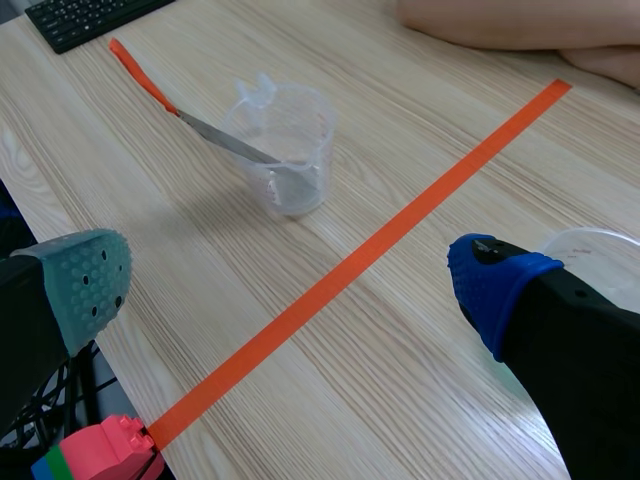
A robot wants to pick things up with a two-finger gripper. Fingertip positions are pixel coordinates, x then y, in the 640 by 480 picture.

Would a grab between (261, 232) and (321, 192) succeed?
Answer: No

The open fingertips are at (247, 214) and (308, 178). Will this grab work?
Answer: No

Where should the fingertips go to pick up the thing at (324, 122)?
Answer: [[217, 175], [274, 142]]

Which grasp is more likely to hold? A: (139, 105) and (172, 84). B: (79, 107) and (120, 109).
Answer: A

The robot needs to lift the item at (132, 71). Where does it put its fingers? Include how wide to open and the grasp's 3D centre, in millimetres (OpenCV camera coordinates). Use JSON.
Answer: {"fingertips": [[151, 108], [173, 95]], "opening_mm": 31, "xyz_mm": [-199, -166, 471]}

